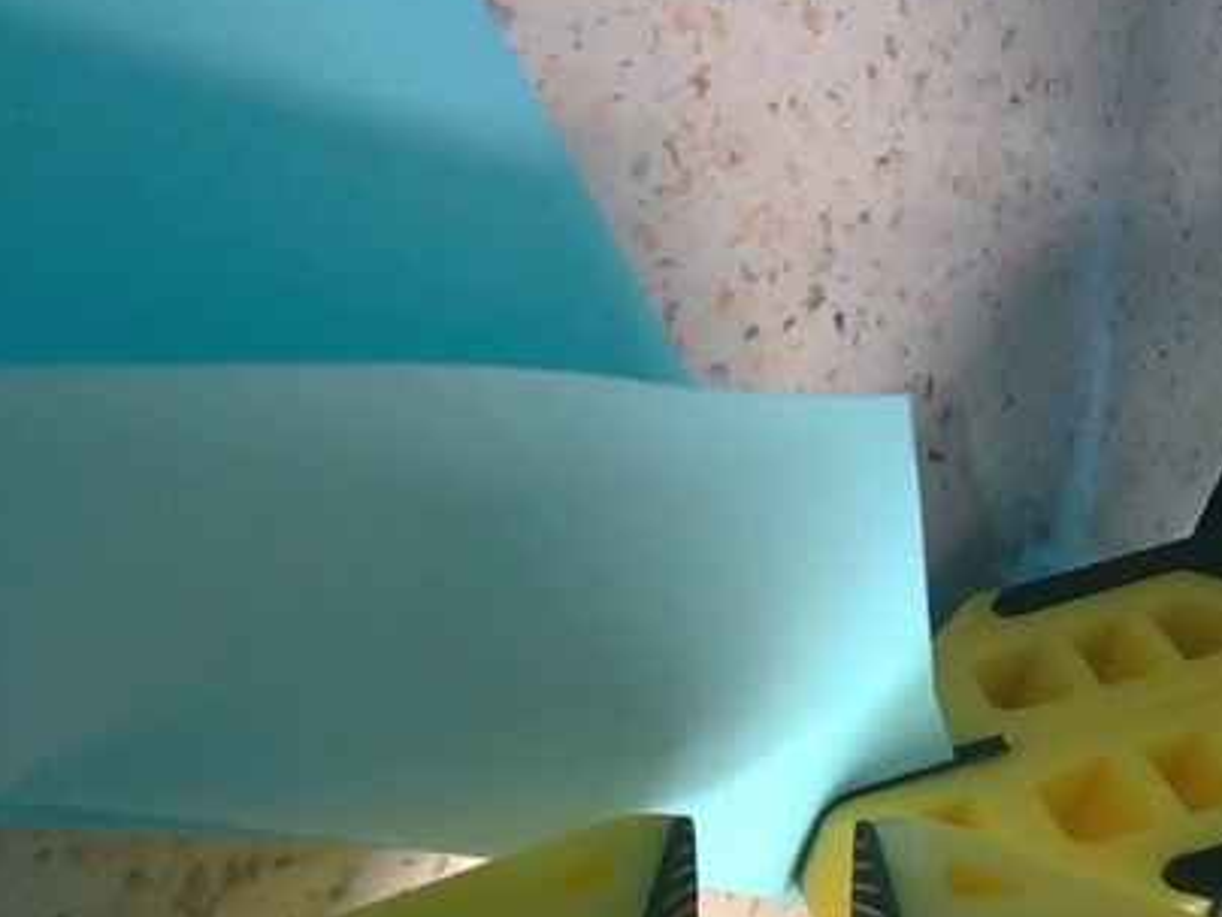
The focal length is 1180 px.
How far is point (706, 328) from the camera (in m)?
0.114
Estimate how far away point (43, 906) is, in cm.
7.3
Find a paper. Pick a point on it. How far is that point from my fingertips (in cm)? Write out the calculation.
Where the fingertips would meet: at (775, 873), depth ≈ 9.3 cm
Paper: at (379, 606), depth ≈ 8.8 cm
Ahead = object depth - fingertip depth = 8.8 - 9.3 = -0.5 cm
Right of the fingertips ≈ -3.0 cm
Down from the fingertips ≈ -2.2 cm
Total distance = √(ahead² + right² + down²) = √((-0.5)² + (-3.0)² + (-2.2)²) = 3.8 cm
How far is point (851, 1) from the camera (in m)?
0.124
